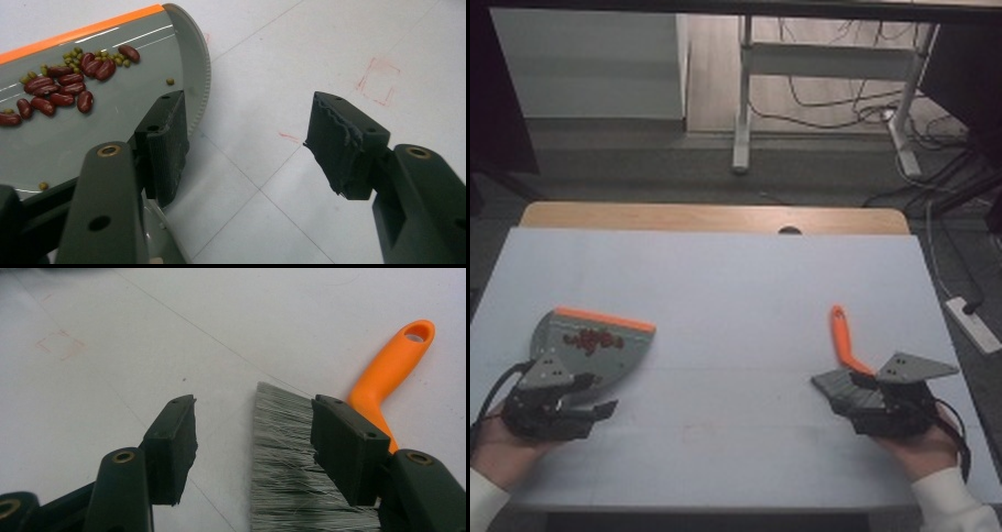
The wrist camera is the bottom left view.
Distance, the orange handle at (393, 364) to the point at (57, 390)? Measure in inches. 10.1
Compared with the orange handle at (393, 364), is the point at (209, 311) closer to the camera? No
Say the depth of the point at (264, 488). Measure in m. 0.137
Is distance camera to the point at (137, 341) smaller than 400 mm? Yes
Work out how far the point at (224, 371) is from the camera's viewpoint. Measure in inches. 7.5
